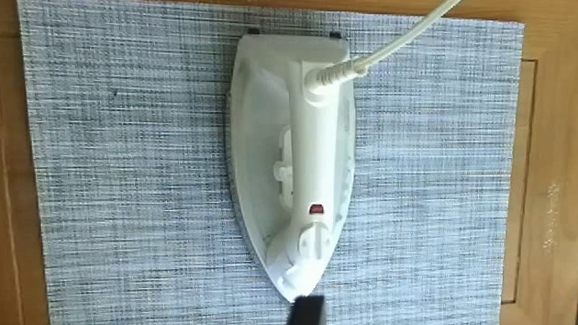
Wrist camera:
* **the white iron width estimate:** 10.9 centimeters.
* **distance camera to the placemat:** 62.2 centimeters.
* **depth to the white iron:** 50.9 centimeters.
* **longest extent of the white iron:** 24.1 centimeters.
